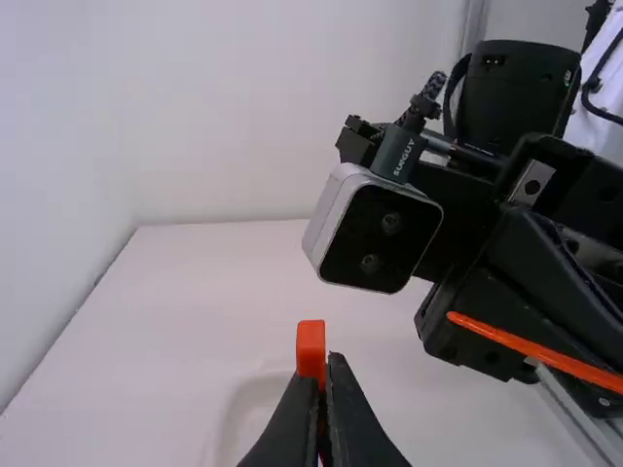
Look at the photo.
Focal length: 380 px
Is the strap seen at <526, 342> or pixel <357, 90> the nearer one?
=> strap seen at <526, 342>
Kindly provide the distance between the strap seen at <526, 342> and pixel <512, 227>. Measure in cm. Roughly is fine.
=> 4
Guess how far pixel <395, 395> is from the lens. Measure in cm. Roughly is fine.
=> 48
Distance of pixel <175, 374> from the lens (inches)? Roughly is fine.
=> 20
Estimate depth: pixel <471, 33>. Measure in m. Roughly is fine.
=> 0.80
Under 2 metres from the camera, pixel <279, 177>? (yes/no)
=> Yes.
